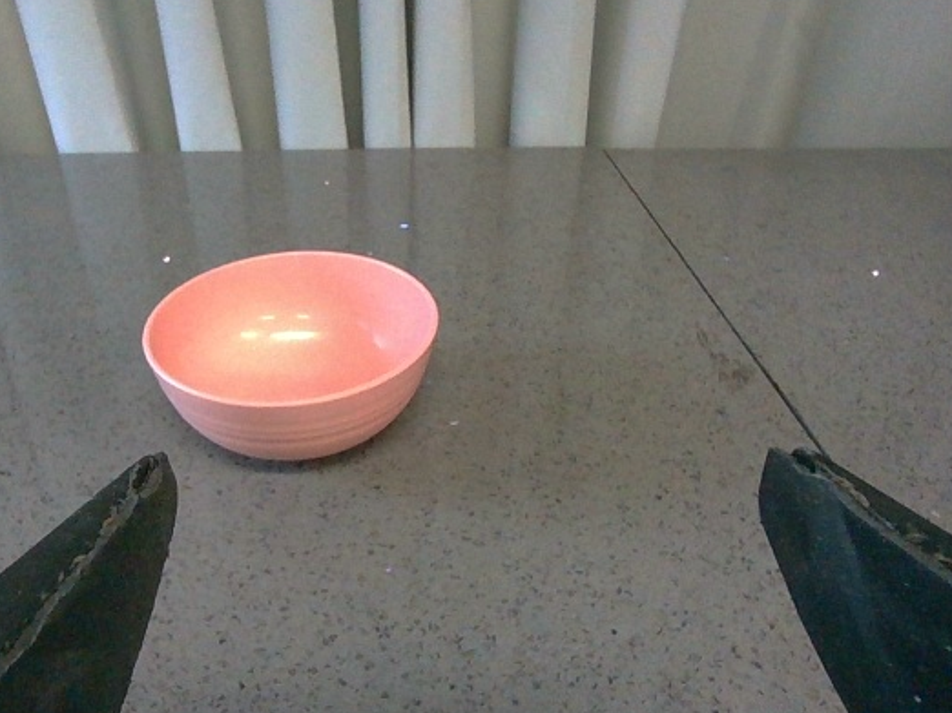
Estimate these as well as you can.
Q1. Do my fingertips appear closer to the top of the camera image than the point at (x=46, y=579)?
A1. yes

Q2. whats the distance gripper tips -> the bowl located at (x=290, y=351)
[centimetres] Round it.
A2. 29 cm

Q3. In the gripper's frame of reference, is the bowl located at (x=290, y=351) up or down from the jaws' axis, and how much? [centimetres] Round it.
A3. 15 cm down

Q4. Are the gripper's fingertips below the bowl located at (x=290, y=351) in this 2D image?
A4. yes

